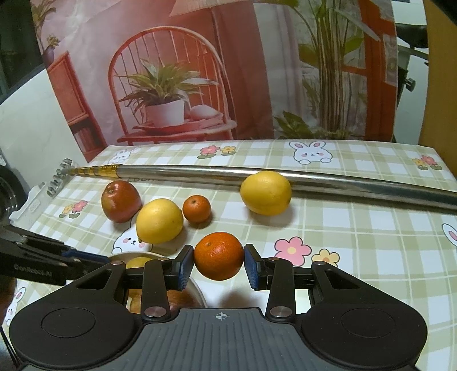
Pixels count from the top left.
Q1. If a laser pointer held at the red apple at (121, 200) put its dot on the tiny mandarin at (219, 252), in which direction across the image was it shining, left or right?
A1. Right.

Q2. If this photo were mirrored horizontally, which would appear on the left, the tiny mandarin at (219, 252) or the red apple?
A2. The tiny mandarin.

Q3. If depth keying removed only the more distant of the red apple and the tiny mandarin at (219, 252), would the tiny mandarin at (219, 252) stay in the picture?
A3. Yes.

